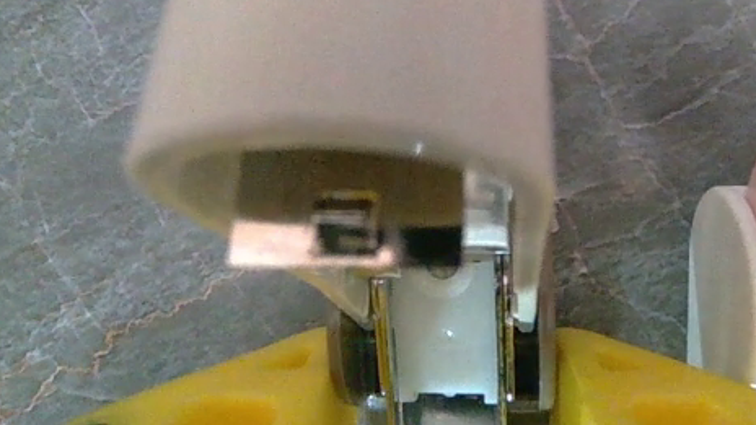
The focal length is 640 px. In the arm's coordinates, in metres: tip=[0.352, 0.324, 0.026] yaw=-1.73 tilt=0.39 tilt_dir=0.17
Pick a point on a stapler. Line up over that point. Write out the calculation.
Stapler: at (344, 116)
Spot straight below the gripper: (457, 359)
Gap right in the picture: about -0.001 m
Gap up in the picture: about 0.040 m
Picture right, in the arm's axes = (cos(yaw), sin(yaw)) = (cos(-1.73), sin(-1.73)) = (-0.159, -0.987)
Picture up, in the arm's axes = (-sin(yaw), cos(yaw)) = (0.987, -0.159)
Move = gap right * picture right + gap up * picture up = -0.001 * (-0.159, -0.987) + 0.040 * (0.987, -0.159) = (0.040, -0.005) m
New position = tip + move = (0.352, 0.324) + (0.040, -0.005) = (0.392, 0.319) m
Length of the move = sqrt(0.040^2 + (-0.005)^2) = 0.040 m
Lined up before the move (within 0.02 m)? 0.040 >= 0.02, so no
